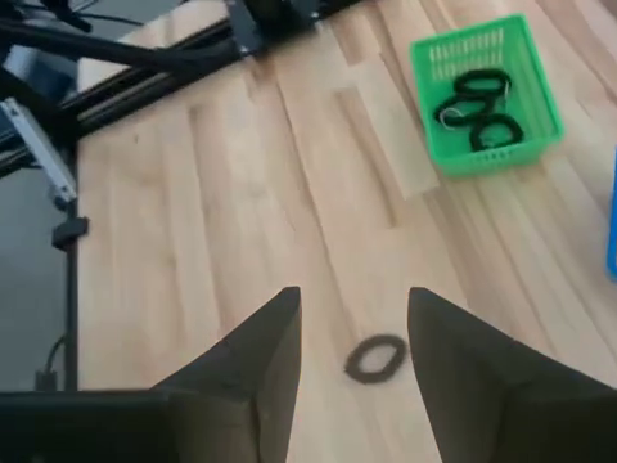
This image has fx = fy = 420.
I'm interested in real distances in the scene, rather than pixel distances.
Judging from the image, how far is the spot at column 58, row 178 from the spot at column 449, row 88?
55.4 centimeters
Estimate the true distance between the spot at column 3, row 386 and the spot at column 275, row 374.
207.5 centimeters
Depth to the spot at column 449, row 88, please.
46.7 centimeters
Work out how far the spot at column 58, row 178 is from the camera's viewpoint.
61.6 centimeters
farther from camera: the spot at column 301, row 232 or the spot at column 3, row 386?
the spot at column 3, row 386
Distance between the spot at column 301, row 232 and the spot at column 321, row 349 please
13.1 centimeters
